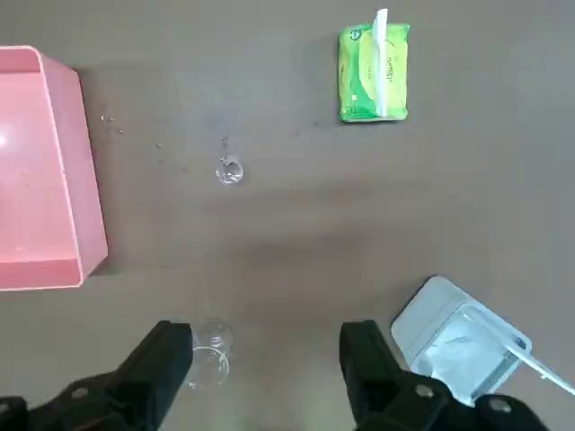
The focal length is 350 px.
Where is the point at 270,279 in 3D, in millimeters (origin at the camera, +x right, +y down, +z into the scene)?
(-34, 107, 616)

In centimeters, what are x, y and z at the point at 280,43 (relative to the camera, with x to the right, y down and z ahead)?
(-1.5, -26.9, 52.8)

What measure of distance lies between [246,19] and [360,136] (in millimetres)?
250

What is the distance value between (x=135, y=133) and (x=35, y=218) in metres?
0.223

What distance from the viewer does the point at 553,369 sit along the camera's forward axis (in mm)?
687

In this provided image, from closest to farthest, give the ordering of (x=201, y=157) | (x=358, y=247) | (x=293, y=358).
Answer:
(x=201, y=157) < (x=358, y=247) < (x=293, y=358)

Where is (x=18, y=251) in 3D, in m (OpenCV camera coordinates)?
(-0.460, 0.055, 0.582)

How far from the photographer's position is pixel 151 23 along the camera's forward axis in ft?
1.686

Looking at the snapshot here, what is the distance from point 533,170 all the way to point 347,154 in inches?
12.79

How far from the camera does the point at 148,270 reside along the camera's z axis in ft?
1.977

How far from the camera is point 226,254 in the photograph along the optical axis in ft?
1.975

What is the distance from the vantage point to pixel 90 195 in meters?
0.534

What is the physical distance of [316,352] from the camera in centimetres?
65.5

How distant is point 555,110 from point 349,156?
34.9 centimetres

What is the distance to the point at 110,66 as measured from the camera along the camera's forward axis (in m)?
0.525

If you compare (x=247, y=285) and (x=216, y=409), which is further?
(x=216, y=409)

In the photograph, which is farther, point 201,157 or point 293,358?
point 293,358

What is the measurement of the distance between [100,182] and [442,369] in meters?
0.674

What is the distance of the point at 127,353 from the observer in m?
0.638

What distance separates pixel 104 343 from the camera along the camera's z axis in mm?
631

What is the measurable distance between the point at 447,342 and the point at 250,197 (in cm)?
45.9

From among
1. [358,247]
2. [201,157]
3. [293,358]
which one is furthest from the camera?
[293,358]

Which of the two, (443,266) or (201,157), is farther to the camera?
(443,266)
